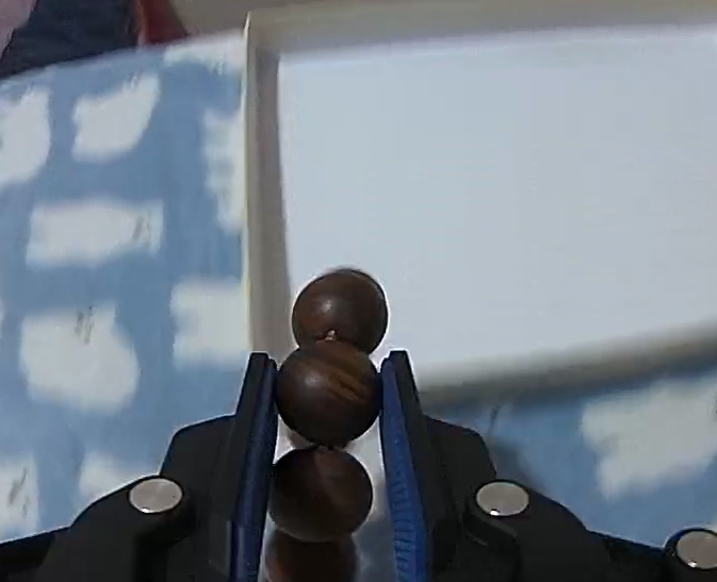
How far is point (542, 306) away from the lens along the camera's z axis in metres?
0.283

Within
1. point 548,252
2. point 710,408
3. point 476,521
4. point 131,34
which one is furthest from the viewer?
point 131,34

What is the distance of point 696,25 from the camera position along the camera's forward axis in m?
0.389

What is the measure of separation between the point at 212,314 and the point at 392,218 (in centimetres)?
9.6

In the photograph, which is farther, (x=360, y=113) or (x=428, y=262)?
(x=360, y=113)

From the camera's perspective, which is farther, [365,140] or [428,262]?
[365,140]

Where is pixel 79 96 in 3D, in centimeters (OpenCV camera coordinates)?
(-17.7, -12.1, 37.7)

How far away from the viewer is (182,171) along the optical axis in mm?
335

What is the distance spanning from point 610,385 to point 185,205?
21.9cm

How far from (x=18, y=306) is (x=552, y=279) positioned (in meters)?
0.252

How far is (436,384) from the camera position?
235 mm

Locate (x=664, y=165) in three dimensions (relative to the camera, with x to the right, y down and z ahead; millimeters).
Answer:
(167, -64, 325)

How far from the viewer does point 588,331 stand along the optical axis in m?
0.275

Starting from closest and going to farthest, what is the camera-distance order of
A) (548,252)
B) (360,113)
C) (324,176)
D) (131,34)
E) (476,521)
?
(476,521) → (548,252) → (324,176) → (360,113) → (131,34)

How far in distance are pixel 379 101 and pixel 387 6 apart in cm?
6.1

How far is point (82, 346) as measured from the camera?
0.277 m

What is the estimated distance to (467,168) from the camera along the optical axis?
0.329 meters

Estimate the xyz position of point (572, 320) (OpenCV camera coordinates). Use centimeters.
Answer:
(9.3, 1.4, 27.8)

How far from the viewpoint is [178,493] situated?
7.9 centimetres

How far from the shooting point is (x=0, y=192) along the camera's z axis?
33.2 centimetres

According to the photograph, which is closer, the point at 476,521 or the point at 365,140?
the point at 476,521

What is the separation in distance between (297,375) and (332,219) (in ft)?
0.672

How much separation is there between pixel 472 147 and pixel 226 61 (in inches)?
6.55
